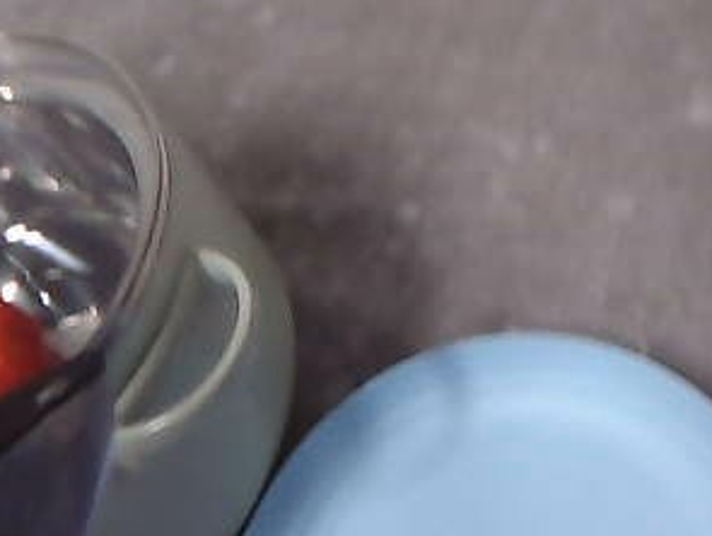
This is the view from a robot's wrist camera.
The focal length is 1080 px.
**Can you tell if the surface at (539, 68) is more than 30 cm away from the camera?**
Yep.

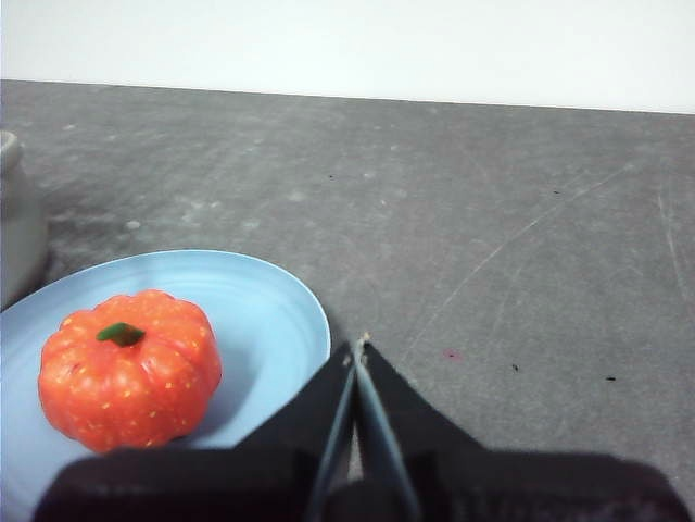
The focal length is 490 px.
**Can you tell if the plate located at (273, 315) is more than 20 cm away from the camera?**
Yep.

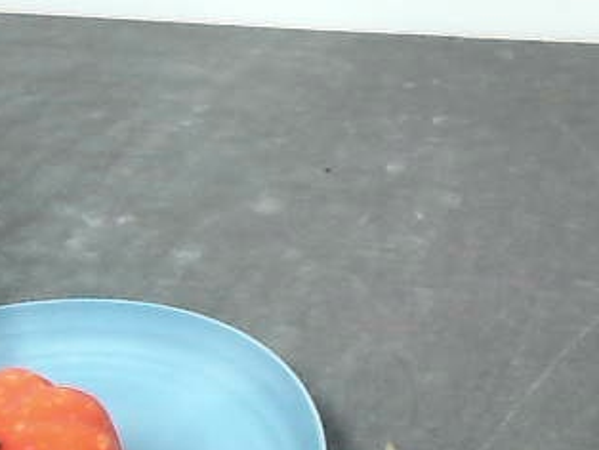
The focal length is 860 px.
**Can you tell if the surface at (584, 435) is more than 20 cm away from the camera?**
Yep.

